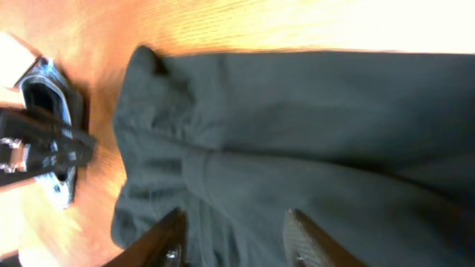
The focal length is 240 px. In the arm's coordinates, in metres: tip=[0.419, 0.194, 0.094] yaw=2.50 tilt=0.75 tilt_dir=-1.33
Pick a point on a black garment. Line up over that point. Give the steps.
Black garment: at (329, 133)
Where the gripper would land: (302, 189)
Error right in the image ≈ 0.009 m
Error up in the image ≈ 0.036 m
Image right, in the arm's axes = (cos(yaw), sin(yaw)) = (cos(2.50), sin(2.50)) = (-0.801, 0.598)
Image up, in the arm's axes = (-sin(yaw), cos(yaw)) = (-0.598, -0.801)
Move = error right · image right + error up · image up = 0.009 · (-0.801, 0.598) + 0.036 · (-0.598, -0.801) = (-0.029, -0.023) m
Target = tip + move = (0.419, 0.194) + (-0.029, -0.023) = (0.390, 0.171) m
Distance to move = √((-0.029)² + (-0.023)²) = 0.037 m
Lined up to begin with (within 0.02 m)? 0.037 ≥ 0.02, so no
